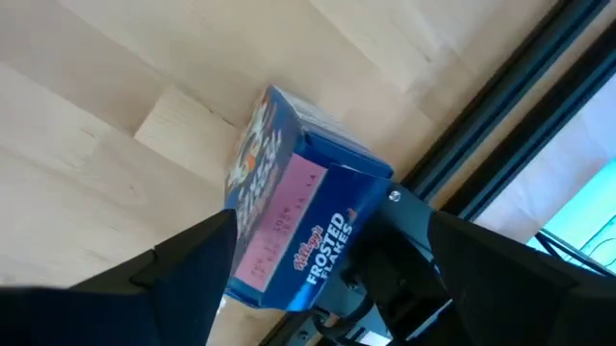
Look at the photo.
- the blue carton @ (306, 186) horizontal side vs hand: left
